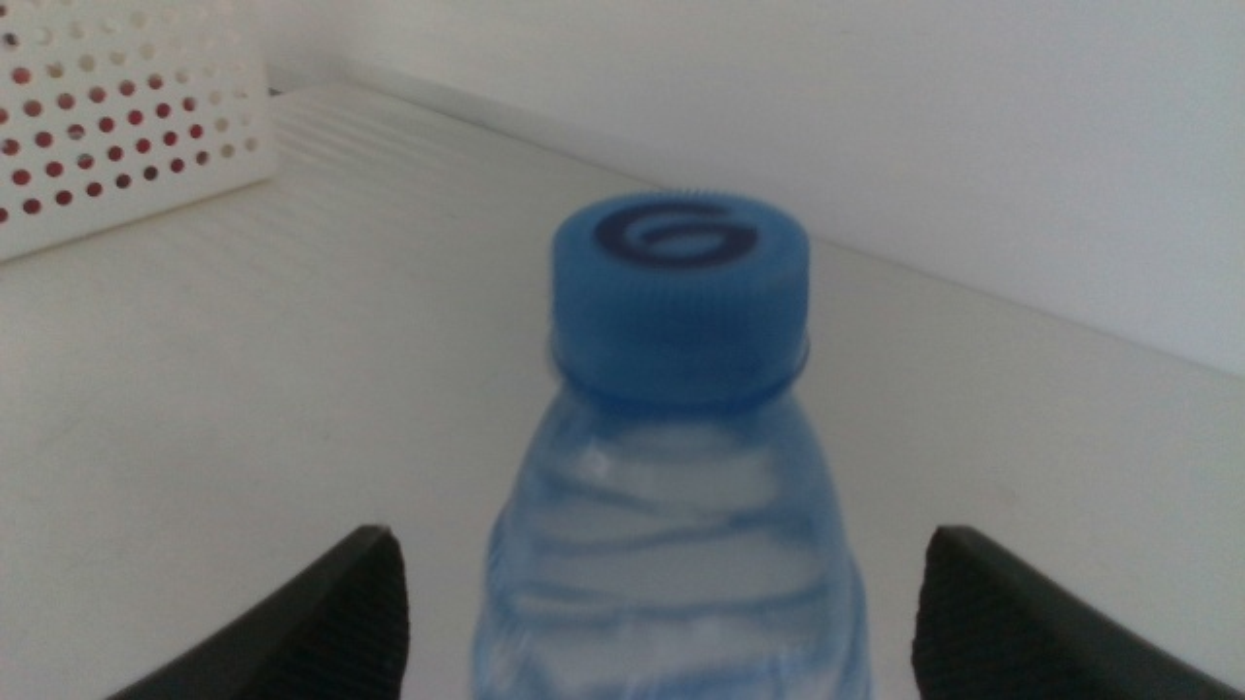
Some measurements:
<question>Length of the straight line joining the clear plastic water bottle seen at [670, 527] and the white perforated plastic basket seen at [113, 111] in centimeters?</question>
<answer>37.6cm</answer>
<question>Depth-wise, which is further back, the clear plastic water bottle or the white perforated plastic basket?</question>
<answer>The white perforated plastic basket</answer>
